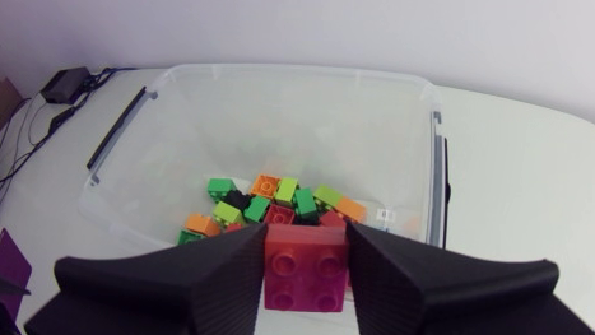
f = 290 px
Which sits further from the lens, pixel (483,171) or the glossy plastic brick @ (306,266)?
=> Pixel (483,171)
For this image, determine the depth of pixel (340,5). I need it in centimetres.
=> 41.4 cm
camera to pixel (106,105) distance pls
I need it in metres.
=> 0.610 m
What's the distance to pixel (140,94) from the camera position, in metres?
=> 0.262 m
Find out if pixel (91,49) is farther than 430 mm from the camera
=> Yes
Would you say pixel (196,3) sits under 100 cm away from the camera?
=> Yes
